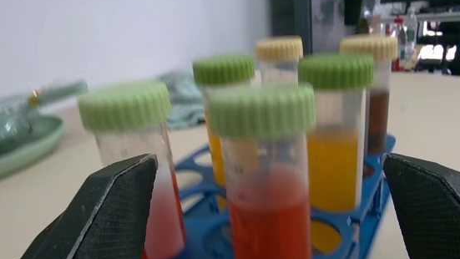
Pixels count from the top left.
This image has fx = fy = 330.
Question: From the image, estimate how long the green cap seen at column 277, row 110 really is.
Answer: 3.2 centimetres

